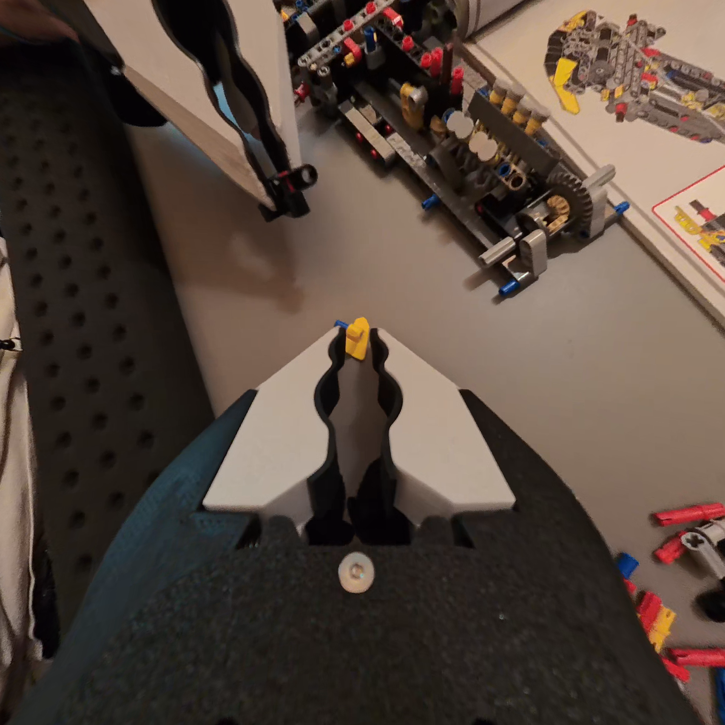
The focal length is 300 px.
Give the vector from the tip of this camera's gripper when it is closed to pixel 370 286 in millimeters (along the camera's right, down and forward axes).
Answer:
(5, -28, 20)

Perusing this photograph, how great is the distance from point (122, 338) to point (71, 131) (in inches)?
6.69

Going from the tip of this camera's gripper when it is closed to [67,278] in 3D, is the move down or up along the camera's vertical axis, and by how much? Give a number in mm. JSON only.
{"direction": "up", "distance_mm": 36}

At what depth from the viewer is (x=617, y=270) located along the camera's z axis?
0.490ft

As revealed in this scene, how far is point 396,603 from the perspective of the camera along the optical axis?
46 millimetres

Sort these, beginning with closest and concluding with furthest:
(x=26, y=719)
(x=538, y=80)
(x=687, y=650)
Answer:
(x=26, y=719)
(x=687, y=650)
(x=538, y=80)

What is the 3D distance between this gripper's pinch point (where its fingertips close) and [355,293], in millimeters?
32

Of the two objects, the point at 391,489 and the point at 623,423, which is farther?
the point at 623,423

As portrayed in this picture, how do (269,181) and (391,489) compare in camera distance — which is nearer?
(391,489)

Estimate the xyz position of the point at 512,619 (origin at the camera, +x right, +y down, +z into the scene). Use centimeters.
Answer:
(2.2, 3.8, 4.4)

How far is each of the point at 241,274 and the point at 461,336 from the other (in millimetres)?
138

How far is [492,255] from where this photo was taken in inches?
5.74

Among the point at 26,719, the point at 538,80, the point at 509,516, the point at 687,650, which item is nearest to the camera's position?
the point at 26,719

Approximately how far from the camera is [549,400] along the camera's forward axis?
14.4cm

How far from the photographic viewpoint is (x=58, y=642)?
216 mm

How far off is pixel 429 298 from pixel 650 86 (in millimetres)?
161

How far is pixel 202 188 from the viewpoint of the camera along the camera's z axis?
210 mm

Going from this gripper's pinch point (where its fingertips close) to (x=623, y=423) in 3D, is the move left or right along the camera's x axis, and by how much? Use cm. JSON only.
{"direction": "right", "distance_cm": 11.8}

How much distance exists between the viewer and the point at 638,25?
0.167 m

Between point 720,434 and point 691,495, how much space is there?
29 mm

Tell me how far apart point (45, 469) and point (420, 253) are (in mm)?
235

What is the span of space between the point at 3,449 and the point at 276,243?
0.221 m

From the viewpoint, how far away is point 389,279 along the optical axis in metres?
0.171

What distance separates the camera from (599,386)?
141mm

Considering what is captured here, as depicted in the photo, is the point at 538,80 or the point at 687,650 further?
the point at 538,80

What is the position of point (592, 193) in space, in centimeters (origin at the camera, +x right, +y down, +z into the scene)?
(10.2, -7.5, 13.5)

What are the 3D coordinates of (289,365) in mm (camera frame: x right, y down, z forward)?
(-25, 1, 106)
